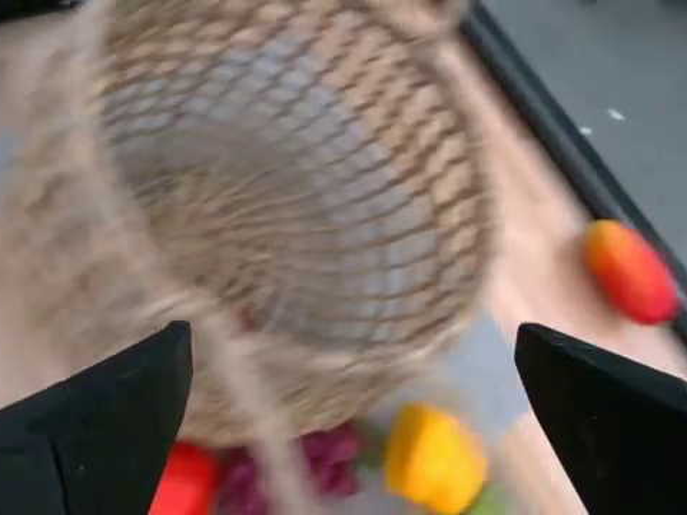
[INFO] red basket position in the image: Red basket not found.
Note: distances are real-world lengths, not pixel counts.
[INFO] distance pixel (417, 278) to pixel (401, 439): 131 millimeters.
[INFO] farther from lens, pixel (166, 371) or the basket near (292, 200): The basket near (292, 200).
